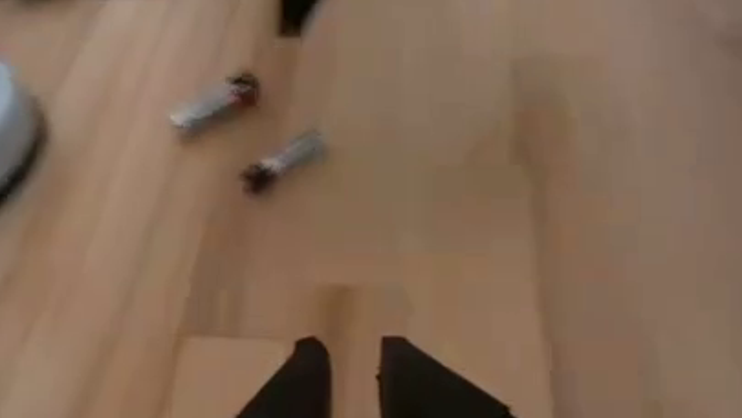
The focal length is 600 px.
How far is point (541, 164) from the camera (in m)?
0.256
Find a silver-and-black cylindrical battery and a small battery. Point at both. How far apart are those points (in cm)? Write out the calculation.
Silver-and-black cylindrical battery: pixel (305, 149), depth ≈ 28.3 cm
Small battery: pixel (239, 94), depth ≈ 31.0 cm
Gap across the image ≈ 4.8 cm
Depth gap = 31.0 - 28.3 = 2.7 cm
Distance = sqrt(gap across the image^2 + depth gap^2) = sqrt(4.8^2 + 2.7^2) = 5.5 cm
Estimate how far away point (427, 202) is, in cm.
25.5
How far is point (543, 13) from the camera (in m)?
0.314
